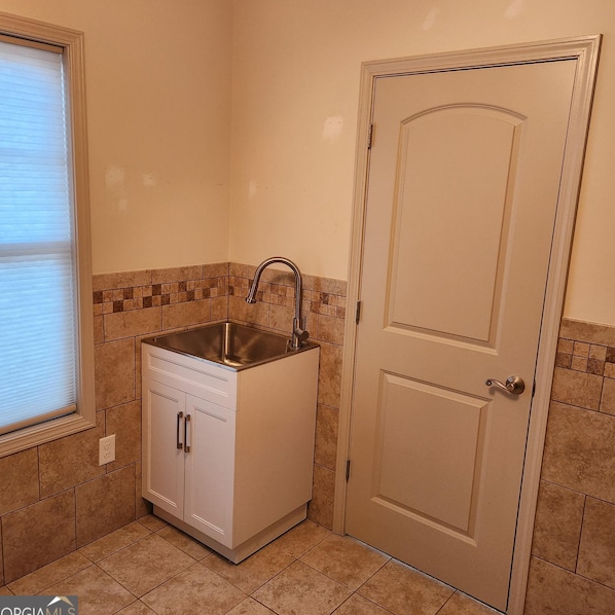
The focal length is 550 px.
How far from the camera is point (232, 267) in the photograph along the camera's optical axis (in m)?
2.93

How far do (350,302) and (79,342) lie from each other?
1.17 meters

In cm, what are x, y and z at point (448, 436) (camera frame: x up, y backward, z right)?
(-52, -225, 58)

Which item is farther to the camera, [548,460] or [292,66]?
[292,66]

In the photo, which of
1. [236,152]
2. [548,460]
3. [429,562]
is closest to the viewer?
[548,460]

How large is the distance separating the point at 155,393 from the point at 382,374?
1049 mm

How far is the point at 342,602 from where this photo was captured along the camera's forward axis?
2215 millimetres

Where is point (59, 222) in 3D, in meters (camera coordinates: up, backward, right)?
(0.34, -2.20, -1.00)

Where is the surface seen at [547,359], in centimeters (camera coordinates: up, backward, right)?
(-18, -195, 85)

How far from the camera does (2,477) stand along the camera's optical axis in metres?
2.14

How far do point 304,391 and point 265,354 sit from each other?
1.09ft

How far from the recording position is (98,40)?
7.20 ft

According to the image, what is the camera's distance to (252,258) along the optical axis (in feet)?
9.29

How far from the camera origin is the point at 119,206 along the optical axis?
2.39 m

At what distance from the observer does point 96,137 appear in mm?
2257

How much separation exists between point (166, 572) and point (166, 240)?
1458 millimetres

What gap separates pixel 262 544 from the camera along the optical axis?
253cm

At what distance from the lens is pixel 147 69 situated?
2388mm

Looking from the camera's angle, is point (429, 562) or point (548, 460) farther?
point (429, 562)

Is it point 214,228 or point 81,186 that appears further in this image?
point 214,228

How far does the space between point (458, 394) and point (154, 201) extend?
1583 millimetres

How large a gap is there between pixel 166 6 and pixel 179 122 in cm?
49

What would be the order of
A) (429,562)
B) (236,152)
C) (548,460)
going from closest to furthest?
1. (548,460)
2. (429,562)
3. (236,152)
